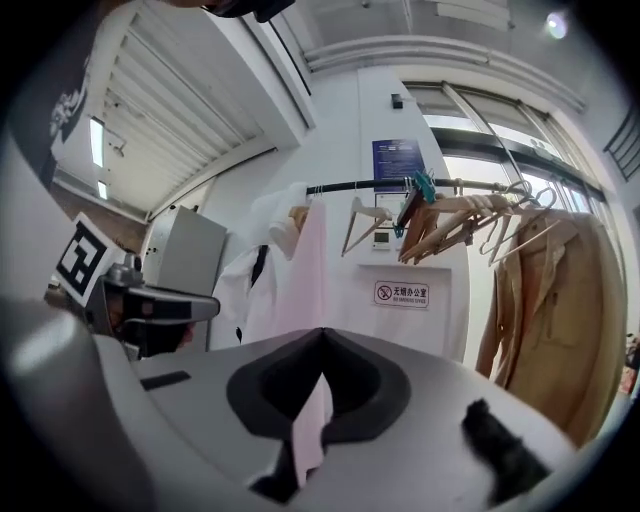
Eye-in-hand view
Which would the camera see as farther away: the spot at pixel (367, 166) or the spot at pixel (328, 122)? The spot at pixel (328, 122).
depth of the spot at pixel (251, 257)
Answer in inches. 19.0 inches.
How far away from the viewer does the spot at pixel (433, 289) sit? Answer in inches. 22.6 inches.
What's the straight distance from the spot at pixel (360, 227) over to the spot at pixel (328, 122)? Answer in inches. 47.5 inches.
